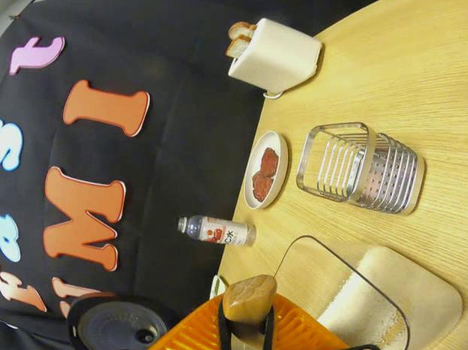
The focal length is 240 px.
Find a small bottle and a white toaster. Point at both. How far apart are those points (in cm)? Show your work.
Small bottle: pixel (217, 230), depth: about 53.3 cm
White toaster: pixel (275, 55), depth: about 38.3 cm
Gap across the image: about 40.8 cm
Depth gap = 53.3 - 38.3 = 15.0 cm
Distance = sqrt(gap across the image^2 + depth gap^2) = sqrt(40.8^2 + 15.0^2) = 43.5 cm
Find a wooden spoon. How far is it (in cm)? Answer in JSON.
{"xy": [249, 300], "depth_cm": 10.6}
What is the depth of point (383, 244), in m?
0.235
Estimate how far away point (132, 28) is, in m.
0.594
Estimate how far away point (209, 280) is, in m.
0.848
